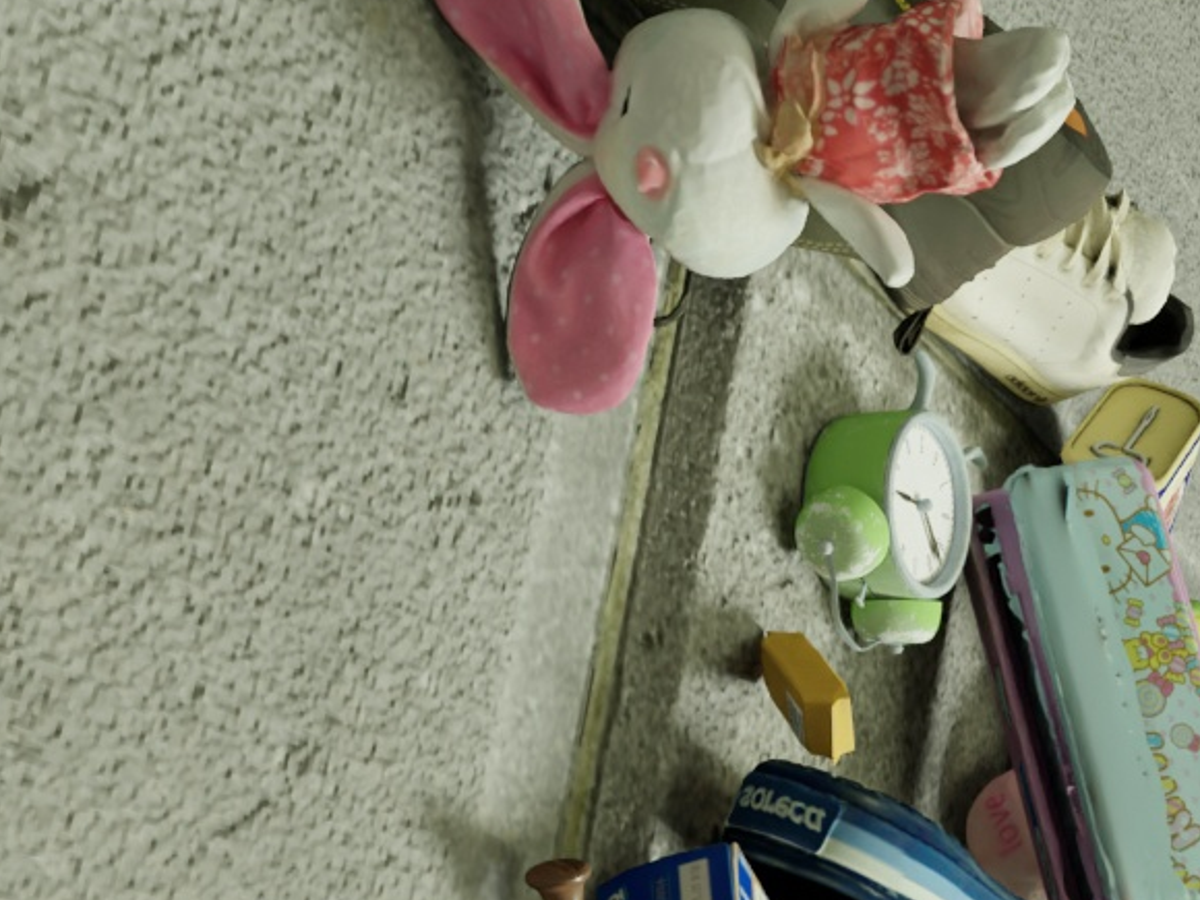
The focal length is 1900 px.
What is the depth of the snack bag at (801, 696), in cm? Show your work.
Endpoints: (769, 631), (849, 754)
Real span ≈ 5.5 cm
Span in pixels = √((849 − 769)² + (754 − 631)²) = 147 px
Depth = focal length × real span ÷ span in pixels = 1900 × 5.5 ÷ 147 = 71.1 cm
